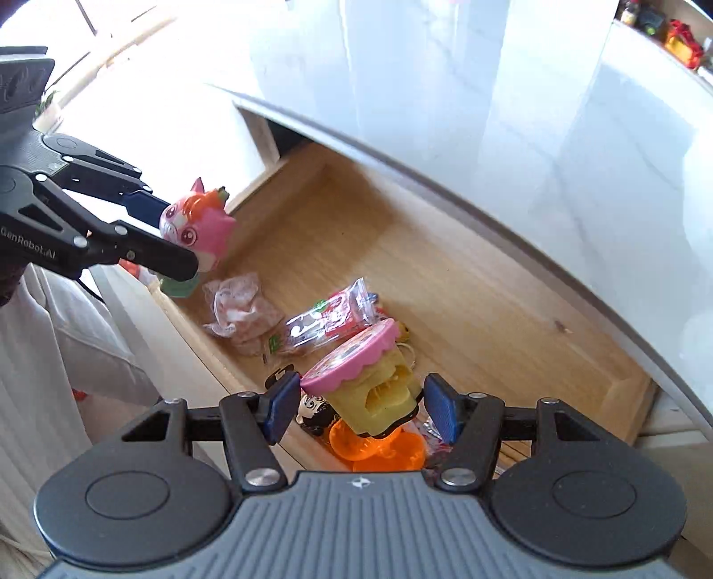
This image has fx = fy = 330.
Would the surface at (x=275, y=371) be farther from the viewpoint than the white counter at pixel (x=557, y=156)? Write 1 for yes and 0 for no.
1

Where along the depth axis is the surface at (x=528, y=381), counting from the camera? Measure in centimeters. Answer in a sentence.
The distance between the lens and the surface at (x=528, y=381) is 25.8 cm.

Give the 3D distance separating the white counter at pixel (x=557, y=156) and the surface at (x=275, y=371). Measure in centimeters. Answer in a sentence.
The distance separating the white counter at pixel (x=557, y=156) and the surface at (x=275, y=371) is roughly 25.3 cm.

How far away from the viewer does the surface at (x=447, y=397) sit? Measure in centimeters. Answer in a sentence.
The range from the camera to the surface at (x=447, y=397) is 9.8 cm.

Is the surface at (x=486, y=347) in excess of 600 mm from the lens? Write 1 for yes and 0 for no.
0

